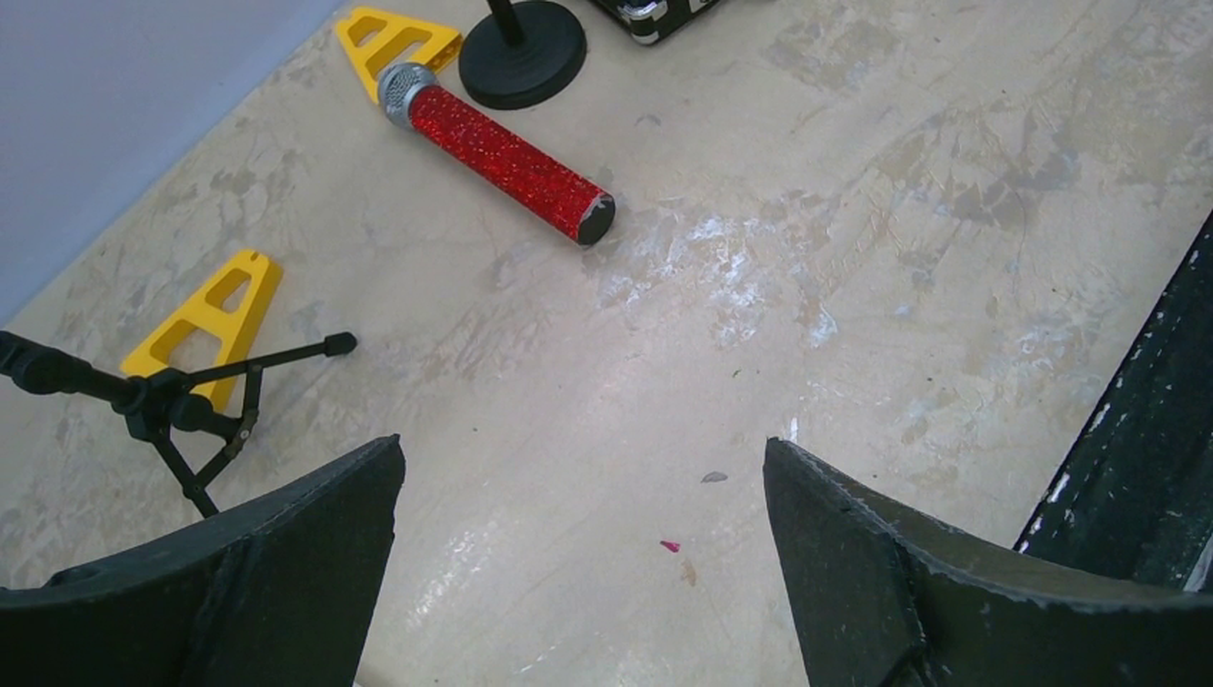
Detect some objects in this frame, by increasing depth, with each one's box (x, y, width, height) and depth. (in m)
black tripod: [0, 331, 358, 186]; 0.341 m
yellow plastic bracket: [122, 249, 160, 163]; 0.447 m
red glitter microphone: [378, 63, 237, 183]; 0.466 m
black round base stand: [459, 0, 127, 110]; 0.494 m
yellow plastic bracket: [335, 6, 128, 98]; 0.548 m

